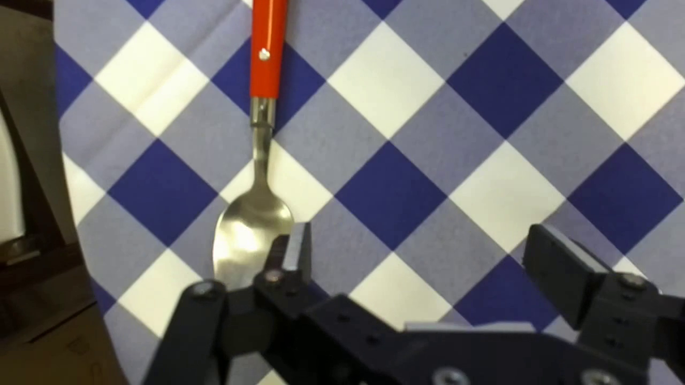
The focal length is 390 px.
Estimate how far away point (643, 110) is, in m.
0.198
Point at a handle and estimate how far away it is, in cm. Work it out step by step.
Position in the image: (260, 81)
Edges: (251, 48), (282, 49)
Size in pixels = sqrt((282 - 251)^2 + (49 - 48)^2) = 31 px
True size ≈ 1.5 cm
Depth = focal length * true size / size in pixels = 390 * 1.5 / 31 = 18.9 cm
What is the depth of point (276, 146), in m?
0.205
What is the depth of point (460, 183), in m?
0.205
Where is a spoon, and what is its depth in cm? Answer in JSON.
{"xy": [255, 220], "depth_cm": 20.9}
